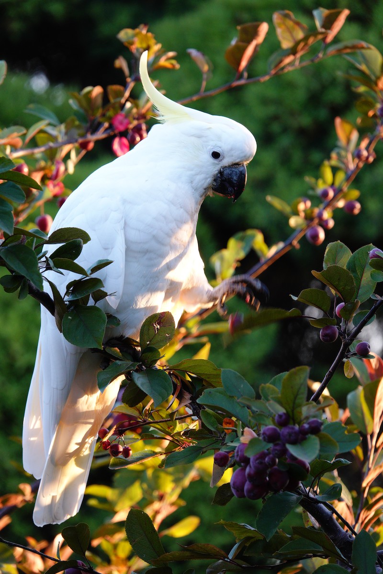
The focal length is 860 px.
How far away does the green leaf located at (362, 273) sit from the point where this was shot, in cm?
Approx. 74.9 centimeters

How far away does the sulphur-crested cockatoo located at (137, 279) sit from the point where this was shot, in cm?
Approx. 97.0 centimeters

How far away does pixel (51, 185) sit from the point where this was shot, in cm?
Approx. 108.3 centimeters

How far away does pixel (208, 155) sit from the point where this was shot, in cm?
Approx. 103.2 centimeters

